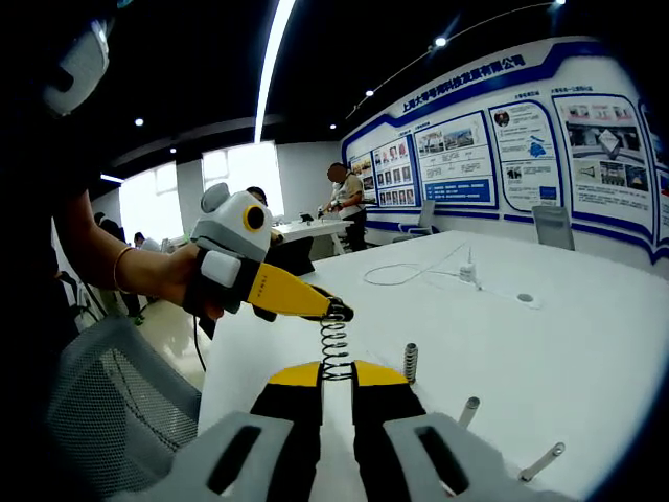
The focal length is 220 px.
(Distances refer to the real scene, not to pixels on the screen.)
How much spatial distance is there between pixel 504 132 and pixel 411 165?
1.562 meters

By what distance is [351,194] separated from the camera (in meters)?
2.548

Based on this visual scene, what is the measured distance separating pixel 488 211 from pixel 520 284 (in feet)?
6.590

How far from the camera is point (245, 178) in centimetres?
406.5

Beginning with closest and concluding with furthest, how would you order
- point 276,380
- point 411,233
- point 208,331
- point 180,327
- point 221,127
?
1. point 276,380
2. point 208,331
3. point 180,327
4. point 411,233
5. point 221,127

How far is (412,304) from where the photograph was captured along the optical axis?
428 millimetres

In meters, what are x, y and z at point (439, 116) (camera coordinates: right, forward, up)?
(1.236, 2.081, 1.739)

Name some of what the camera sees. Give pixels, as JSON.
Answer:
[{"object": "grey mesh chair", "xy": [116, 409]}, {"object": "spring", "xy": [335, 349]}]

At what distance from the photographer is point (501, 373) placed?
0.193 m

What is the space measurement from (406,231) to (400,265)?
276.0 centimetres

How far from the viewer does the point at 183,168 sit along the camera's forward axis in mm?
3535

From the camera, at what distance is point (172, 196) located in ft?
11.583

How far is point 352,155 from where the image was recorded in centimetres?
431.5

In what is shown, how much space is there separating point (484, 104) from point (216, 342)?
8.846ft

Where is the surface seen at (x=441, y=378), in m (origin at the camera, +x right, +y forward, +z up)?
(0.129, 0.224, -0.150)

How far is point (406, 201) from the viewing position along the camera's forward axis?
126.67 inches

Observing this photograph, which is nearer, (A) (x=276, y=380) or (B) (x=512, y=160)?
(A) (x=276, y=380)

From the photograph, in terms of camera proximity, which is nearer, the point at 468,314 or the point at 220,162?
the point at 468,314
